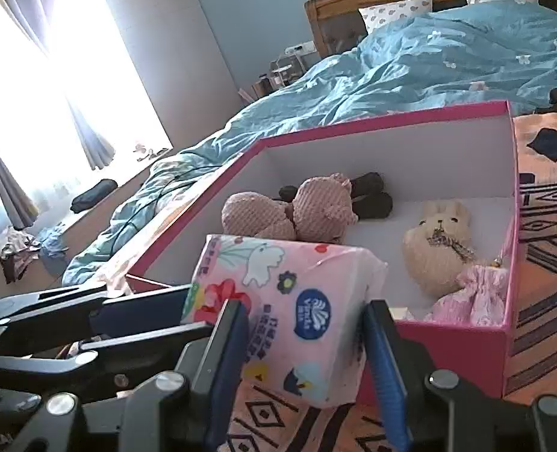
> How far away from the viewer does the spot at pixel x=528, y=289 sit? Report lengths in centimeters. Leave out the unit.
23.3
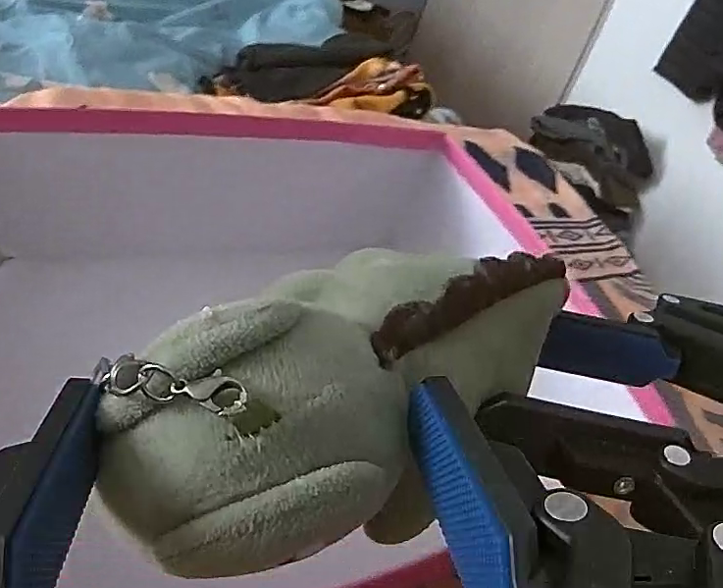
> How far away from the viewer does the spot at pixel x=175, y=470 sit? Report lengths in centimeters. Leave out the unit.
9.4
